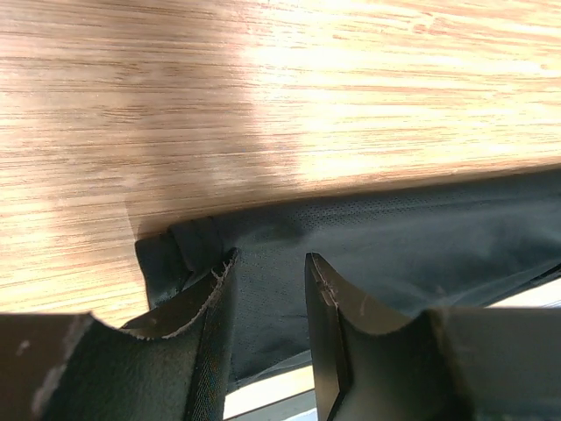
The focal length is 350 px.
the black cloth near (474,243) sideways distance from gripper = 12.9 cm to the right.
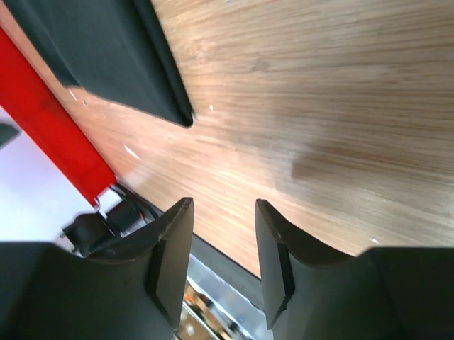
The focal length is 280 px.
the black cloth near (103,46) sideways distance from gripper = 7.0 cm to the left.
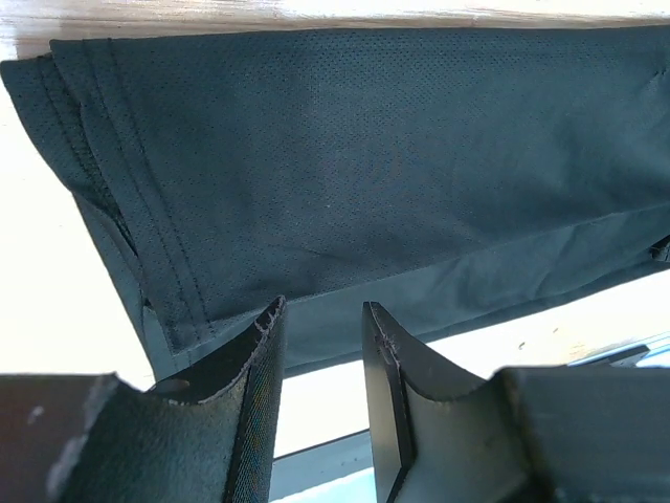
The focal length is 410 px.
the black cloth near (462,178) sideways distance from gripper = 6.4 cm to the right.
